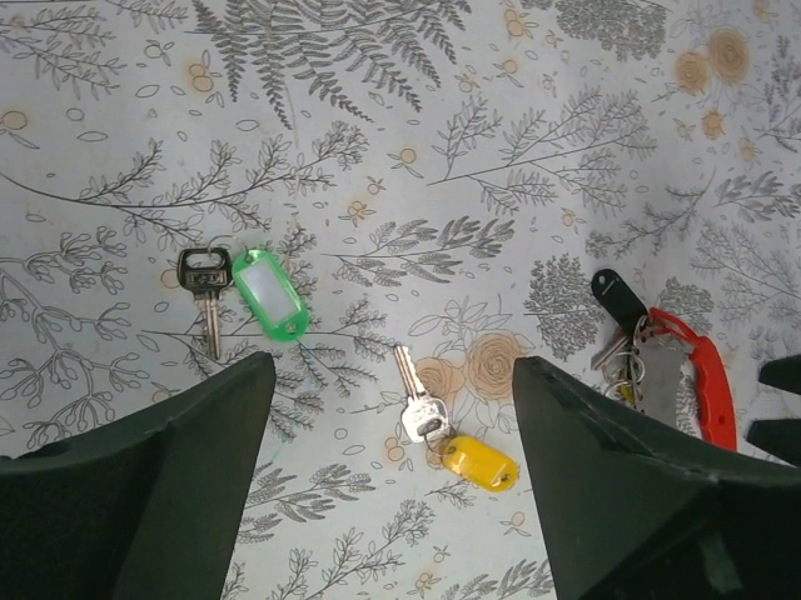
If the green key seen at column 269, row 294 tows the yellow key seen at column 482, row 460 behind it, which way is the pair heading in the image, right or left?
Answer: left
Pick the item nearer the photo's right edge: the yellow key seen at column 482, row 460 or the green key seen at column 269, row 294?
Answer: the yellow key
